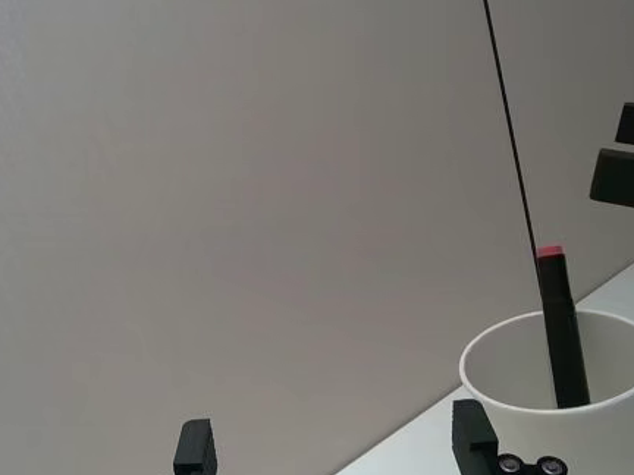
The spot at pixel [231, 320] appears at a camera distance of 35.1cm.
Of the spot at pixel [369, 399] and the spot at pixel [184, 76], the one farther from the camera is the spot at pixel [369, 399].
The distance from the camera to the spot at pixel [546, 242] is 49.1cm.
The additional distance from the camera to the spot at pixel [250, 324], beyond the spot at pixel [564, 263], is 6.2cm.
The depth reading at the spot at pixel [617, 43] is 50.9cm.
